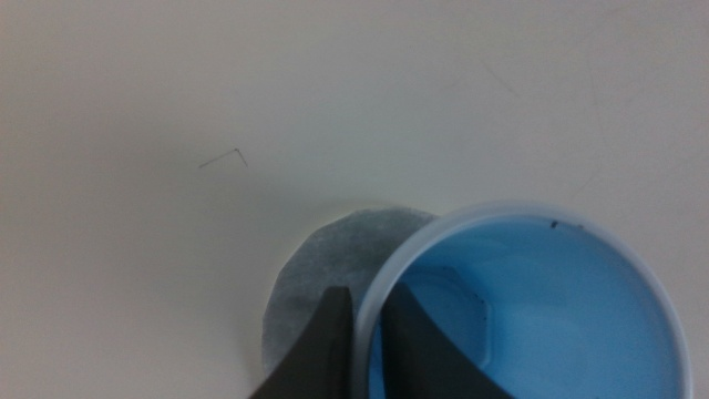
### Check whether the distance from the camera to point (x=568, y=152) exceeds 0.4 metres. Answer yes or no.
No

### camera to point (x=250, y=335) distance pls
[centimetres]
17.5 centimetres

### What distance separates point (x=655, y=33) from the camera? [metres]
0.218 metres

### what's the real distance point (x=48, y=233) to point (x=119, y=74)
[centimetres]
6.1 centimetres

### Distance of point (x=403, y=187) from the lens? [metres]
0.193 metres

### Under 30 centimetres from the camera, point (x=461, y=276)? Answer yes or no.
Yes

